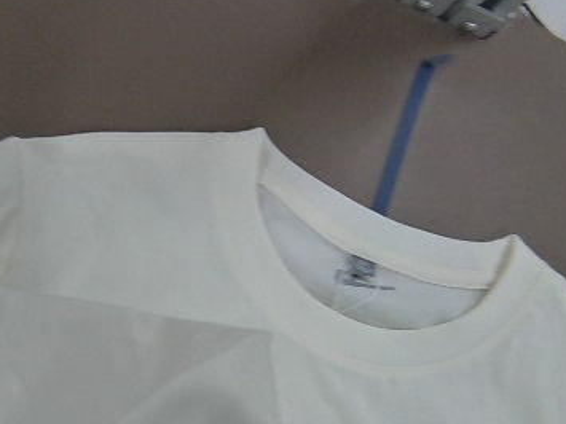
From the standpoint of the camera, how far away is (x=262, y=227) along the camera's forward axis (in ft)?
1.38

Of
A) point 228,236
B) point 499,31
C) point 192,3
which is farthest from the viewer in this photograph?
point 499,31

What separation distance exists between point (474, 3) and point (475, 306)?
19.5 cm

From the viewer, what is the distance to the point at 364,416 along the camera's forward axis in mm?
413

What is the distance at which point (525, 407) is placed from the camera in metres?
0.45

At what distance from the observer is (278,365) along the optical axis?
40.3 cm

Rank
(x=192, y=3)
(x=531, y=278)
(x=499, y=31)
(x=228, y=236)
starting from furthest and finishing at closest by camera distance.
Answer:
(x=499, y=31), (x=531, y=278), (x=192, y=3), (x=228, y=236)

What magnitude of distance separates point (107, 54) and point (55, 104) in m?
0.04

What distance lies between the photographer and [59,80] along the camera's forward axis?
1.308 ft

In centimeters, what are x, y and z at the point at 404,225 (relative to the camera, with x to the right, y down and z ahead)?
(7.2, 0.8, 45.4)

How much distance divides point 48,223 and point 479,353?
26.1cm

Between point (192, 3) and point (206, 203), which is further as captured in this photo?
point (192, 3)

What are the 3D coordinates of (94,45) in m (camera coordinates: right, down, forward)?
(-0.105, -0.093, 0.411)

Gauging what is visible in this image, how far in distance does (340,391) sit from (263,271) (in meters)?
0.08

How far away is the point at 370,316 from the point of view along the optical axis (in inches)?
16.96

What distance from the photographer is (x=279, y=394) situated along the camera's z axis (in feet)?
1.31

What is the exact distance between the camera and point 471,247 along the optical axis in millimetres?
468

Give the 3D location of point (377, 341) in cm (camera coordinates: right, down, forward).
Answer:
(5.3, 7.4, 42.8)

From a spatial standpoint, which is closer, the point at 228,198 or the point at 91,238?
the point at 91,238

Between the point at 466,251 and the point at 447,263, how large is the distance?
0.02m

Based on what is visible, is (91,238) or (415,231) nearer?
(91,238)

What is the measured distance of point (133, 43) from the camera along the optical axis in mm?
420

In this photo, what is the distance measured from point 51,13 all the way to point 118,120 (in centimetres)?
7.0
